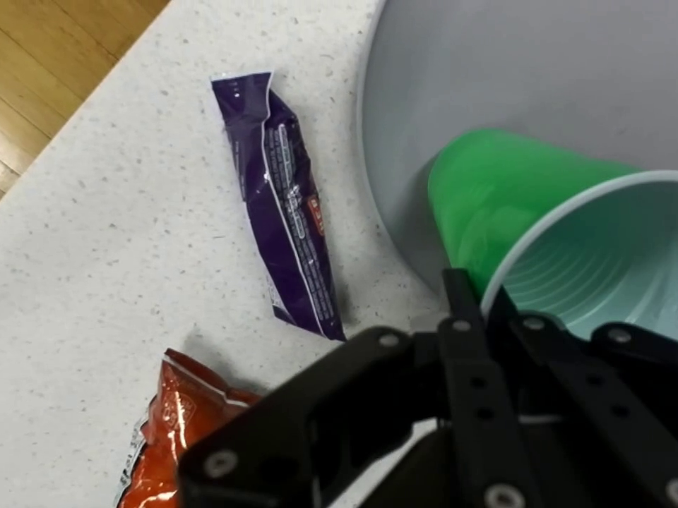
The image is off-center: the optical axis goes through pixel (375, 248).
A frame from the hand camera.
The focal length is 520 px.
How is the green cup positioned relative to the camera? Give its x, y, z in m, where the axes are x right, y down, z forward. -> (0.090, -0.002, 0.198)
Where is the packet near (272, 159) located with respect to the camera? Answer as x, y, z in m, with axes x right, y down, z forward. -> (-0.046, -0.040, 0.231)
